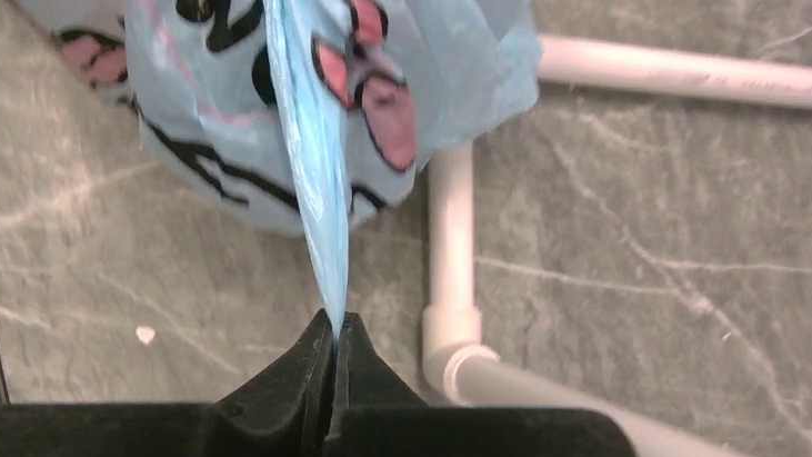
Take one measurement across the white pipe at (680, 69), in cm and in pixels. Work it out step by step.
Actual span: about 2.6 cm
Edge pixels: (677, 95), (682, 52)
Span in pixels = sqrt((682 - 677)^2 + (95 - 52)^2) = 43 px
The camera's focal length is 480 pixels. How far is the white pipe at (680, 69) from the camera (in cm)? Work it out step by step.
Distance from the camera = focal length * actual span / span in pixels = 480 * 2.6 / 43 = 29.0 cm
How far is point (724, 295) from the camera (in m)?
0.34
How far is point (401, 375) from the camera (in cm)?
29.2
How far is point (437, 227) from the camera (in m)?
0.28
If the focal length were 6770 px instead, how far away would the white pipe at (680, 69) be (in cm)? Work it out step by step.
Distance from the camera = focal length * actual span / span in pixels = 6770 * 2.6 / 43 = 409.3 cm
